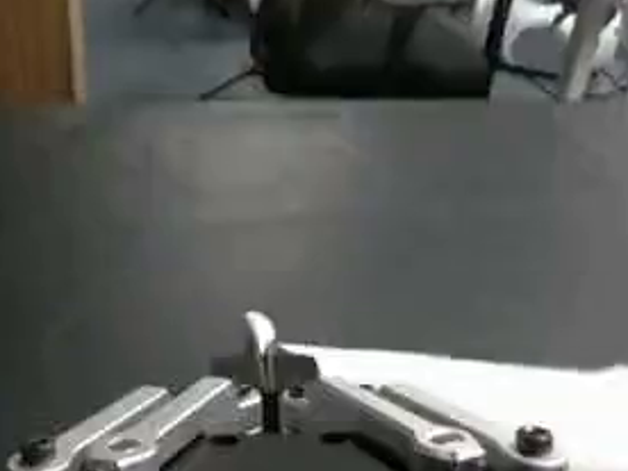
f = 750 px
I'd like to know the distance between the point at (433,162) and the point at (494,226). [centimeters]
About 8.5 centimetres apart.
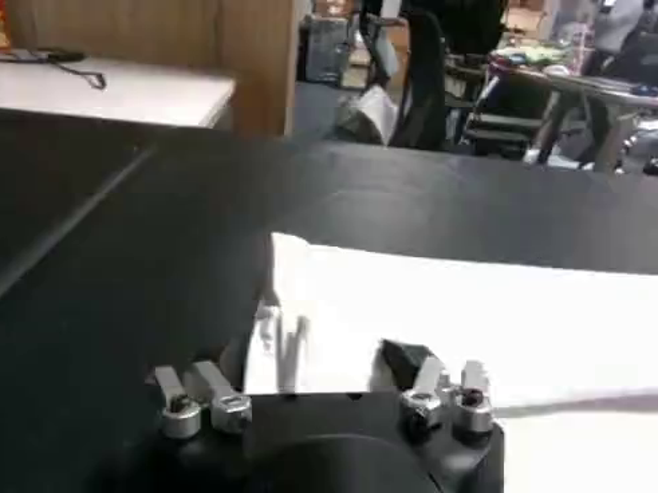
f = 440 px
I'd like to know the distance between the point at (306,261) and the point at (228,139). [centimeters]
About 31.4 centimetres apart.
